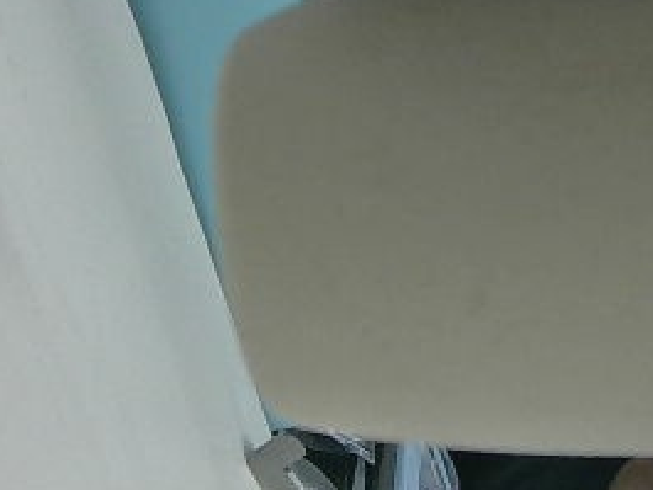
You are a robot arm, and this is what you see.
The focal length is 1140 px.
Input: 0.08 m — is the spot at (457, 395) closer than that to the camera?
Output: No.
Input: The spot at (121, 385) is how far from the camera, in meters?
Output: About 0.374 m.
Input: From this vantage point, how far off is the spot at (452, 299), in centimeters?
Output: About 11.2 cm.
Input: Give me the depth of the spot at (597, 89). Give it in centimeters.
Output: About 10.4 cm.
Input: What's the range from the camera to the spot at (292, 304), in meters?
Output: About 0.125 m.
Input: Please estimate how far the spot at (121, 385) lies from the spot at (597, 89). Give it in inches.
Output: About 11.4 in.
